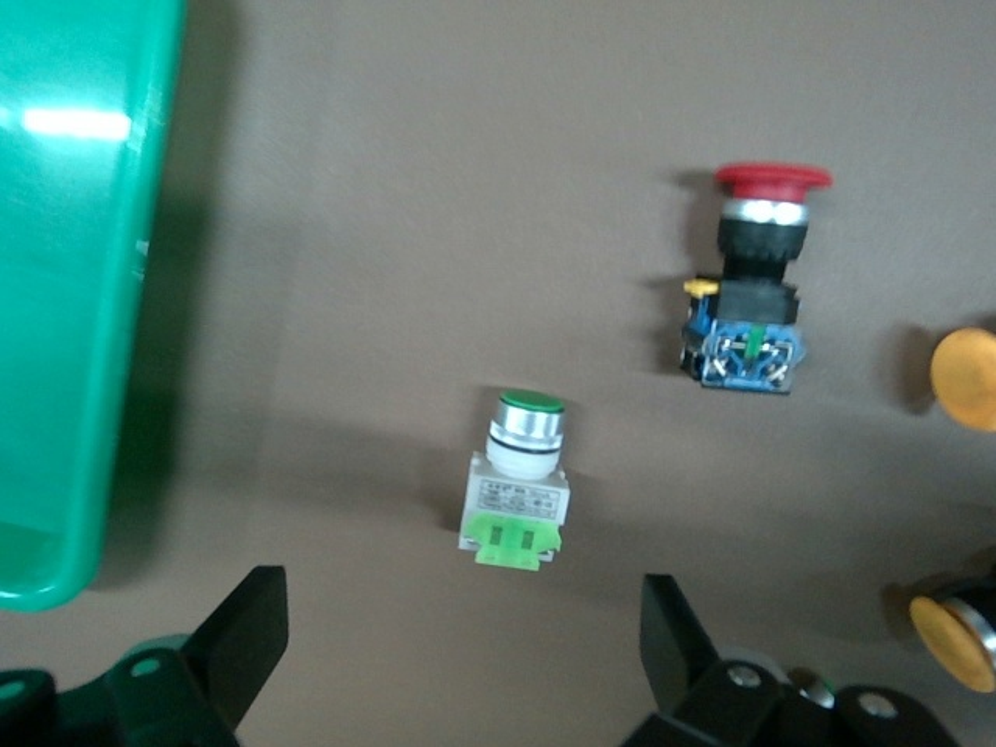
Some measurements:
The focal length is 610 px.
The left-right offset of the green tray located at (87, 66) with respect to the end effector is 13.6 centimetres left.
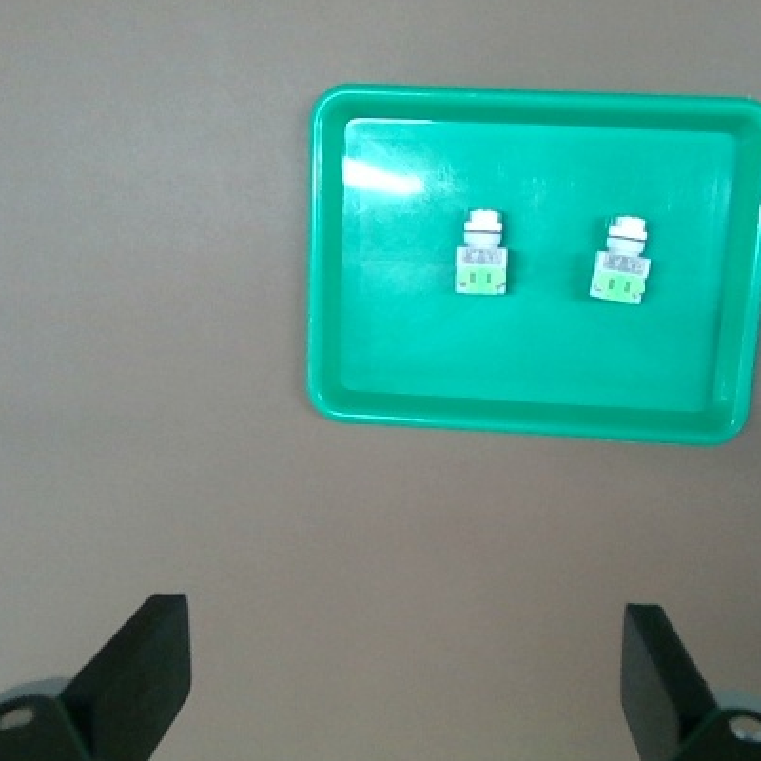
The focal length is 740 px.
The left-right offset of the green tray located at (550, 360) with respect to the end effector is 8.6 centimetres right.
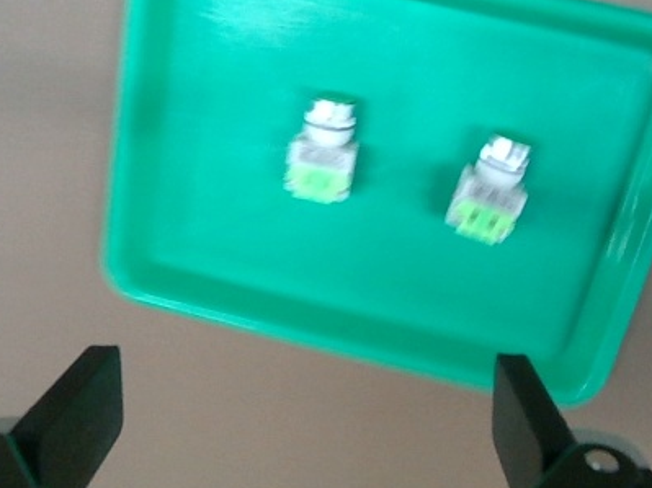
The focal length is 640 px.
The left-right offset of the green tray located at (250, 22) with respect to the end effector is 5.0 centimetres left.
